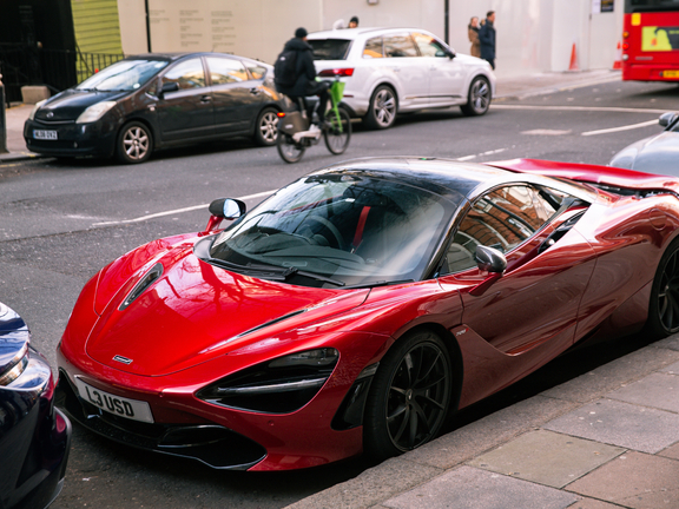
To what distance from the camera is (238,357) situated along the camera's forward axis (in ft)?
11.7

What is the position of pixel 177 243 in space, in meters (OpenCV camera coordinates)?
(-0.94, -0.06, 5.12)

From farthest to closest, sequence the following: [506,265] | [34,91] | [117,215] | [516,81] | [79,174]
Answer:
[516,81], [34,91], [79,174], [117,215], [506,265]

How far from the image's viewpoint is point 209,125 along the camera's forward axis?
14.3 meters

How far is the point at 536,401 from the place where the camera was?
442cm

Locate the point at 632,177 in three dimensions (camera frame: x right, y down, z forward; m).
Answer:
(2.01, -0.53, 6.04)

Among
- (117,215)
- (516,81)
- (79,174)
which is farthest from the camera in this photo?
(516,81)

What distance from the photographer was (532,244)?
15.3 ft

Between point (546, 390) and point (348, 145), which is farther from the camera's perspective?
point (348, 145)

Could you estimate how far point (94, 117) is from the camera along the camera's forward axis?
13.0 m

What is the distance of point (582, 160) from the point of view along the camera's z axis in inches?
490

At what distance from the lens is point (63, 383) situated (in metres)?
4.11

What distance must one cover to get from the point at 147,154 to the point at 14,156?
210cm

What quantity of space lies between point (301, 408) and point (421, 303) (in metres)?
0.76

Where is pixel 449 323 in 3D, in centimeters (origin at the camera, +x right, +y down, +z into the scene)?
(50, 32, 405)

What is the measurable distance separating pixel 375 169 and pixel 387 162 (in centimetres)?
15

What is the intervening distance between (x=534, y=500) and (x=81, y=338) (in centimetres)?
217

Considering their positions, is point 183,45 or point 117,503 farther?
point 183,45

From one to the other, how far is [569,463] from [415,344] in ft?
2.67

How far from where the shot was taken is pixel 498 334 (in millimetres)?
4360

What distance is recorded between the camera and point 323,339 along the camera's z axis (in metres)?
3.62

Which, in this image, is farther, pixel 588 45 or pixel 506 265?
pixel 588 45

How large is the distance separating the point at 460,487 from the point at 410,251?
133 centimetres
